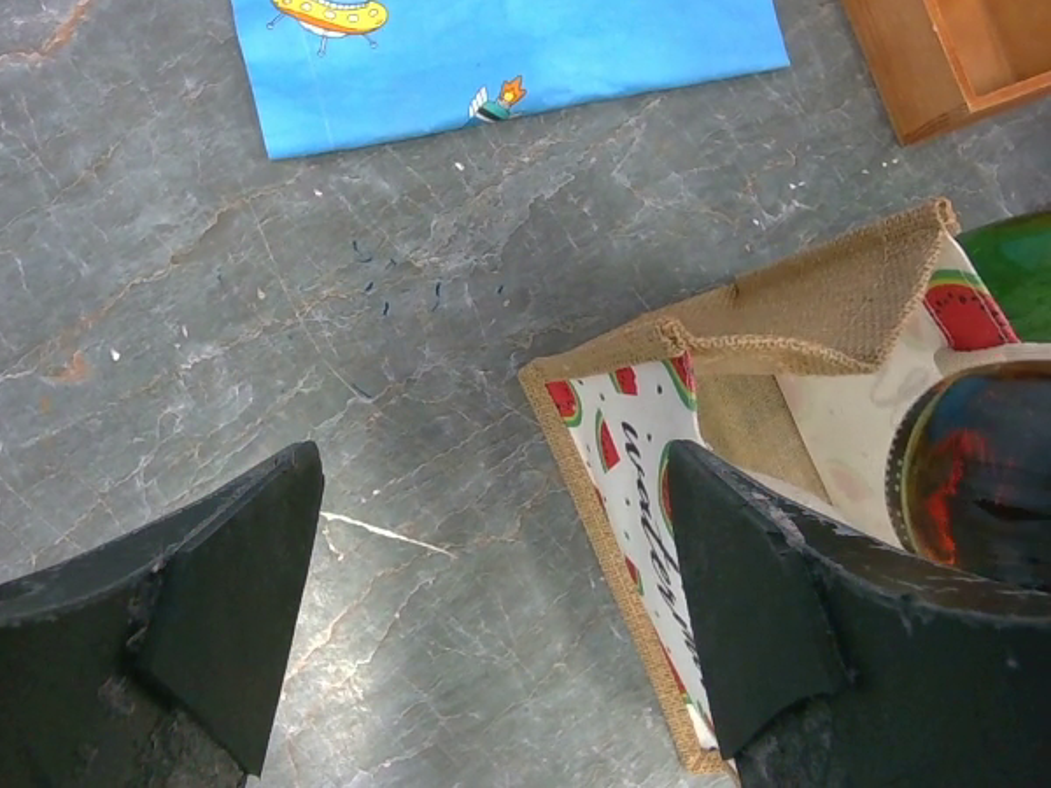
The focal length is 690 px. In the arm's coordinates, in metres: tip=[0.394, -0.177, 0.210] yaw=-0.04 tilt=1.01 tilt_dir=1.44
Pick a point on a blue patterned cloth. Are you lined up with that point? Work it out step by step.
Blue patterned cloth: at (493, 18)
Going straight down, the gripper lands at: (438, 453)
Error right in the image ≈ 0.026 m
Error up in the image ≈ 0.222 m
Image right, in the arm's axes = (cos(yaw), sin(yaw)) = (cos(-0.04), sin(-0.04)) = (0.999, -0.040)
Image up, in the arm's axes = (-sin(yaw), cos(yaw)) = (0.040, 0.999)
Move = error right × image right + error up × image up = 0.026 × (0.999, -0.040) + 0.222 × (0.040, 0.999) = (0.035, 0.221) m
New position = tip + move = (0.394, -0.177) + (0.035, 0.221) = (0.429, 0.044) m
Distance to move = √(0.035² + 0.221²) = 0.224 m
Lined up (within 0.02 m)? 0.224 ≥ 0.02, so no
